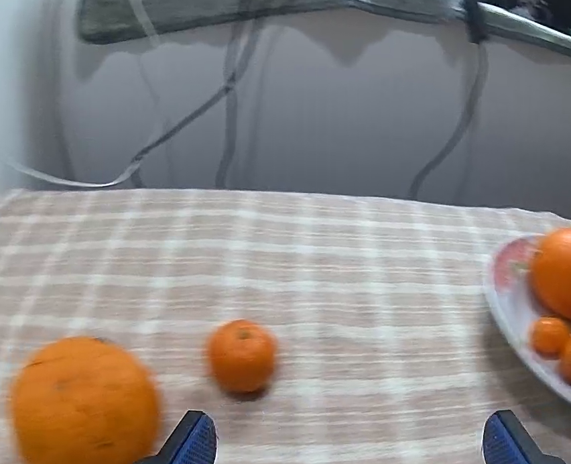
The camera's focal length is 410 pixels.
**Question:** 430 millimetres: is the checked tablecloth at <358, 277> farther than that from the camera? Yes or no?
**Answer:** No

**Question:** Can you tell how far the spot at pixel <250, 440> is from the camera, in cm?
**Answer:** 18.0 centimetres

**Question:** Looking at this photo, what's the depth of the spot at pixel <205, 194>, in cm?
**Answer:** 35.1 centimetres

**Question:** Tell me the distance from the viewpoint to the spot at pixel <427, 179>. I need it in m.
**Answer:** 0.533 metres

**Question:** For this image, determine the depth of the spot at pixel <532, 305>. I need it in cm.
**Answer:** 25.5 centimetres

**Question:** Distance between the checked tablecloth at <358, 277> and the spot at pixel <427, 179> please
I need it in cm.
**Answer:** 30.8 centimetres

